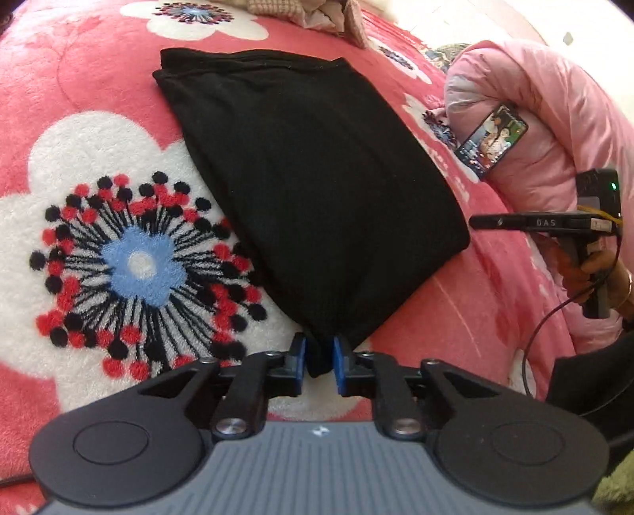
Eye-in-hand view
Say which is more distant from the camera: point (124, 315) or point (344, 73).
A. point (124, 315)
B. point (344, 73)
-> B
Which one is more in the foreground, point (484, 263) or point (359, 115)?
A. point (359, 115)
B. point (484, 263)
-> A
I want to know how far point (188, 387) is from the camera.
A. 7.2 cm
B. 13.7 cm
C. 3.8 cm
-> A
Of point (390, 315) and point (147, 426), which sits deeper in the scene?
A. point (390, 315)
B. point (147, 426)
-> A
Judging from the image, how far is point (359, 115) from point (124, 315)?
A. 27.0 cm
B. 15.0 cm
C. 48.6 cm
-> A
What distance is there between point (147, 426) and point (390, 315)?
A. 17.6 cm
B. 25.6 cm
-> A
